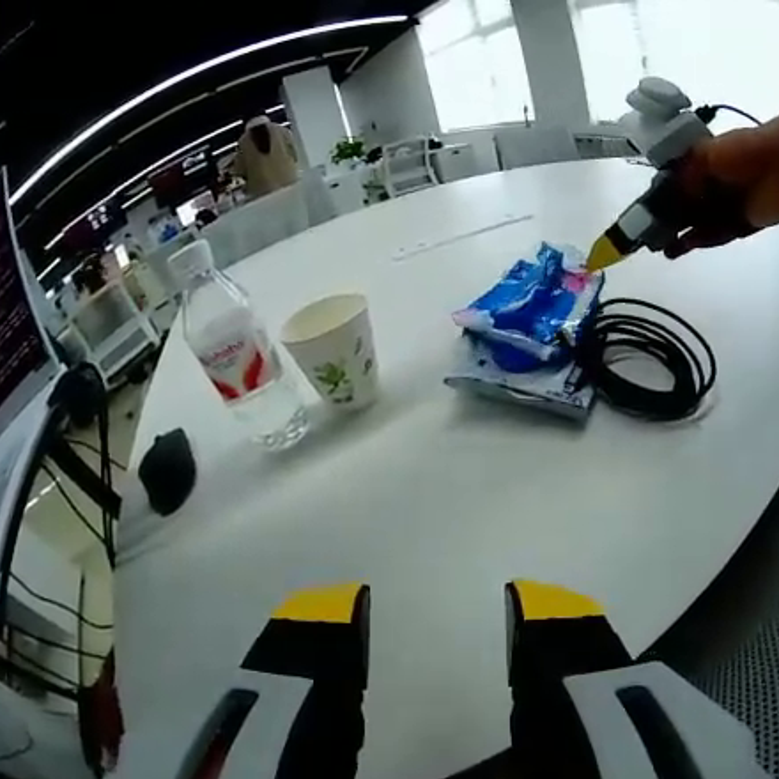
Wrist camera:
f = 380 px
* **farther target (the paper cup, the blue packet):** blue packet
* **the paper cup width (real) (metres):** 0.059
* **line length the blue packet @ (x=542, y=300) to the black mouse @ (x=169, y=461) (metres):** 0.363
* **sensor-to-black mouse distance (metres):** 0.274
